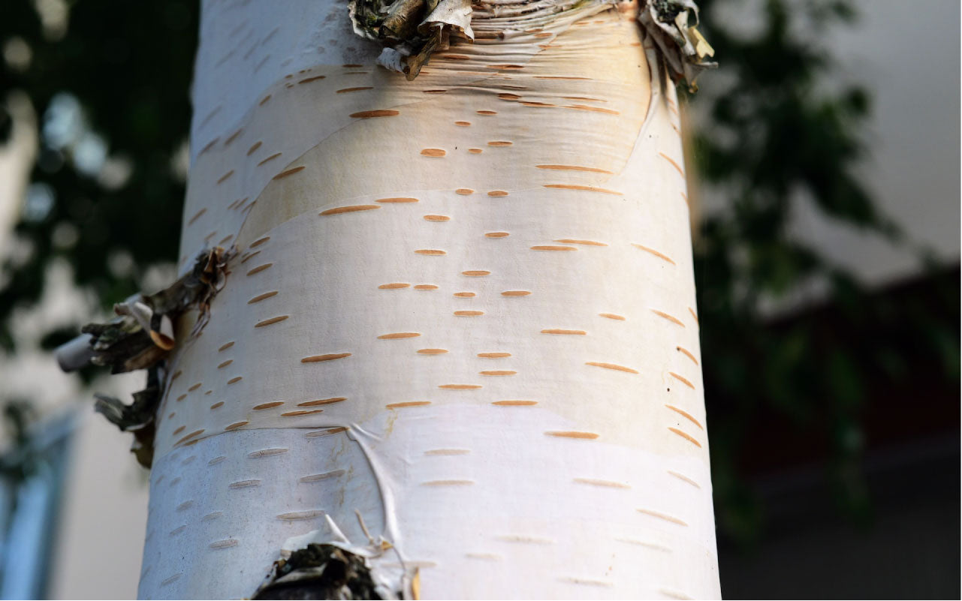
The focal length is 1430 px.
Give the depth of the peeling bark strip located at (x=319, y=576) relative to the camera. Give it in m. Somewhere near 0.519m.
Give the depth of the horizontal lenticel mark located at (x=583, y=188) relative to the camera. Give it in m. Somewhere near 0.591m.
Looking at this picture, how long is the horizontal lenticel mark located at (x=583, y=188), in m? I'd say 0.033m.
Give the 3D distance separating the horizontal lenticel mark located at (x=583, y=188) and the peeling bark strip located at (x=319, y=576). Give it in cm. Estimated: 19.2cm.
